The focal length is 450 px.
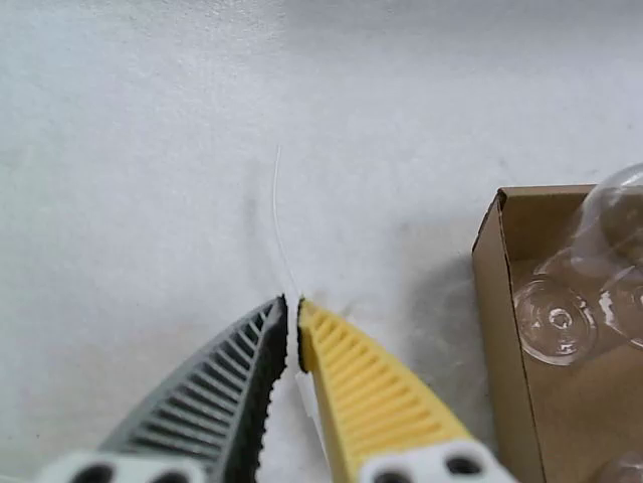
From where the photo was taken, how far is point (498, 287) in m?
0.174

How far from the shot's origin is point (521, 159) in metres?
0.234

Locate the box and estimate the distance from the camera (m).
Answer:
[502,303], 0.170 m

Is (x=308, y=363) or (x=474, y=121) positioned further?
(x=474, y=121)

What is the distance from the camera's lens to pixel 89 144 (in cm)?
24.6

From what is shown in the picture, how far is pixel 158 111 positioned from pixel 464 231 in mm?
179

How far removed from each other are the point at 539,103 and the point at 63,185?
257 mm

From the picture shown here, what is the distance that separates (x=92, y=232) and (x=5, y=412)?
0.084 m

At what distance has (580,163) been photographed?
23.2 cm

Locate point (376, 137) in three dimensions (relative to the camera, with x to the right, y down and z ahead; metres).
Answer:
(0.028, -0.056, 0.243)

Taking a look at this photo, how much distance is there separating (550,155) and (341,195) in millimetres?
111

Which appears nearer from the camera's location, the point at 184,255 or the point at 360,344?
the point at 360,344

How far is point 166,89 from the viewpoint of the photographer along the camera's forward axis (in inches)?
10.35

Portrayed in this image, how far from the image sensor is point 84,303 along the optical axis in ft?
0.670

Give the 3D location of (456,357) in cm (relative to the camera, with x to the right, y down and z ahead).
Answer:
(5.5, 4.8, 18.8)

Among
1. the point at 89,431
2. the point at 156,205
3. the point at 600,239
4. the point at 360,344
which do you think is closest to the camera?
the point at 360,344

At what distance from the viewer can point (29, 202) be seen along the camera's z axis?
0.753 ft

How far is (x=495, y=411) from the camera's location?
0.586ft
